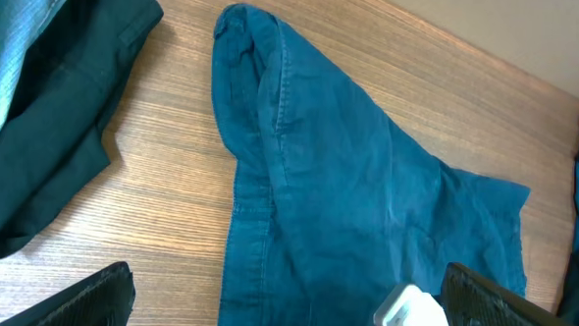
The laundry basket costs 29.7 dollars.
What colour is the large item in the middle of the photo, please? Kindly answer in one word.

Blue

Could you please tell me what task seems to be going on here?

Handling or folding clothes

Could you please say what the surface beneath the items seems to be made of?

Wood or wood-effect material

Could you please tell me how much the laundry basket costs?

29.7 dollars

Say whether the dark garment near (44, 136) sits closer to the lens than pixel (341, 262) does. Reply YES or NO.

YES

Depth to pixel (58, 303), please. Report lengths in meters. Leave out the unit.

0.067

